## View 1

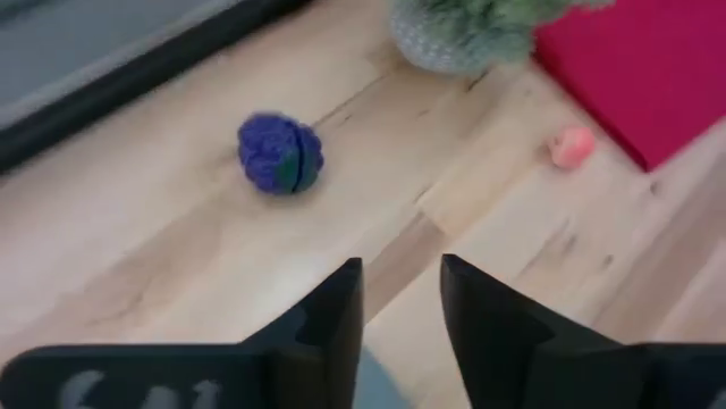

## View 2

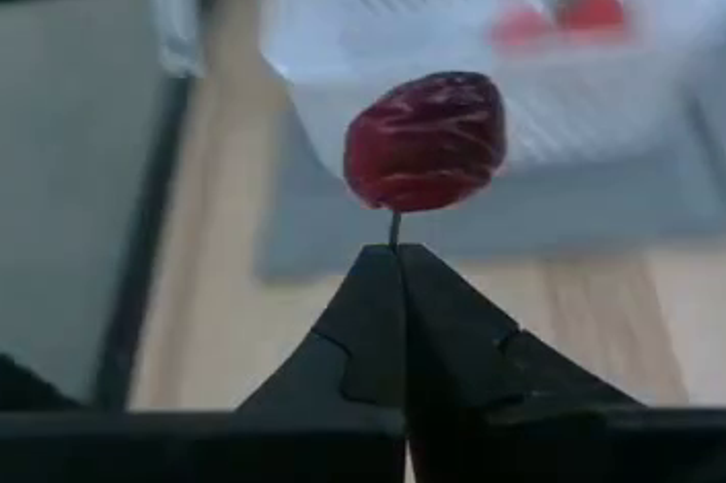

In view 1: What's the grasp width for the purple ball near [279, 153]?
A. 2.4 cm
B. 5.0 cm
B

